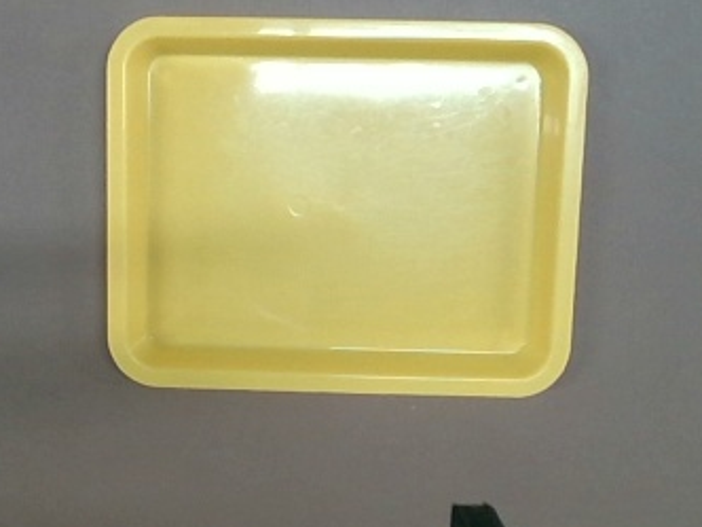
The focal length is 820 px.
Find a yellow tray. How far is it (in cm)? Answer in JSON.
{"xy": [347, 197], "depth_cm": 60.1}
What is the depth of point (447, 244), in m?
0.602
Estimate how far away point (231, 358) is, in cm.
60.8
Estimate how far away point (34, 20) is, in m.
0.595
